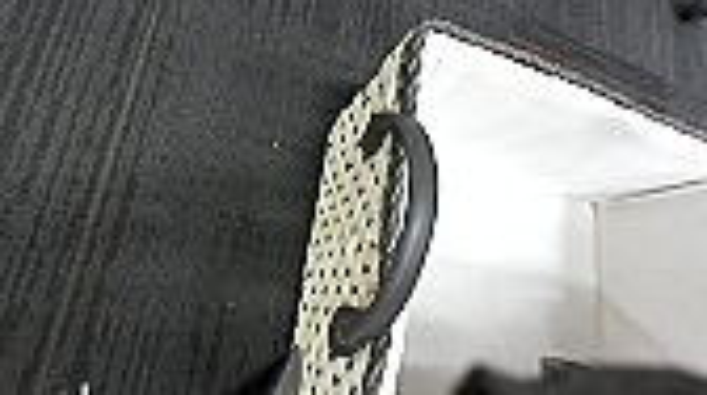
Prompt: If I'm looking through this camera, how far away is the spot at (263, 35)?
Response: The spot at (263, 35) sits about 395 millimeters away.

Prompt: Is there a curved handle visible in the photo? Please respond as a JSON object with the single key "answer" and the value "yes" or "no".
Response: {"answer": "yes"}

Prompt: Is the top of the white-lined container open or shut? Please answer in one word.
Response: Open

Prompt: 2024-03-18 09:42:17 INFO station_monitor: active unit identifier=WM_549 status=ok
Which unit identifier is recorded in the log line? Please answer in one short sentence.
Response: The recorded unit identifier is WM_549.

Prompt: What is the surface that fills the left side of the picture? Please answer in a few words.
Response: A dark carpeted floor

